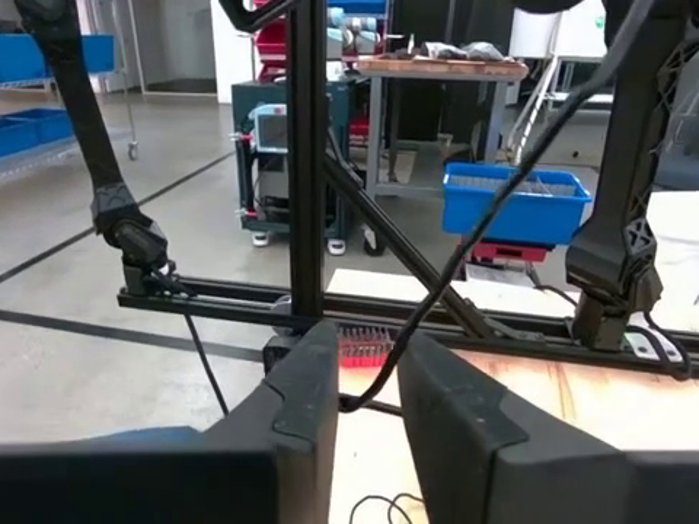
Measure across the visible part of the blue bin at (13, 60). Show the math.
Real span ≈ 27.1 cm
Edge pixels: (13, 36), (17, 81)
Apparent span = √((17 - 13)² + (81 - 36)²) = 45 px
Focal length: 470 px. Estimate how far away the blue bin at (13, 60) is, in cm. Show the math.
Depth = focal length · real span / apparent span = 470 · 27.1 / 45 = 283.0 cm
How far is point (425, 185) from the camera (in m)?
2.62
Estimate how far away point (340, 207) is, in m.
2.50
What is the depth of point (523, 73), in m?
2.02
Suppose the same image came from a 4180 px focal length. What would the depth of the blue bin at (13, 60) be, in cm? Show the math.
Depth = focal length · real span / apparent span = 4180 · 27.1 / 45 = 2517.3 cm
